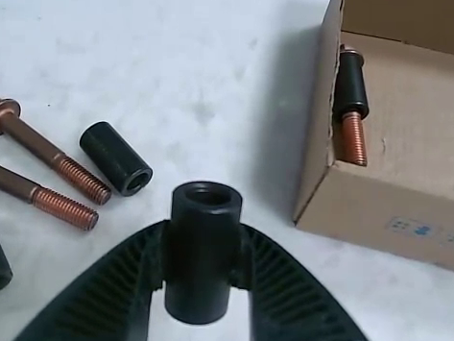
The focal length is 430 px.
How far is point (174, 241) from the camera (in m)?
0.118
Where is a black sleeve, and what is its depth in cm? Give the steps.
Pixel: (205, 243)
Edges: (207, 182), (207, 323)
Size in the image = 323 - 182 = 141 px
True size ≈ 4.0 cm
Depth = focal length × true size / size in the image = 430 × 4.0 / 141 = 12.2 cm
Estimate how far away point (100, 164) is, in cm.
18.1
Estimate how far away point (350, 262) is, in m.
0.170
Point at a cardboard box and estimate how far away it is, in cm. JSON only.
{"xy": [401, 211], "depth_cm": 14.7}
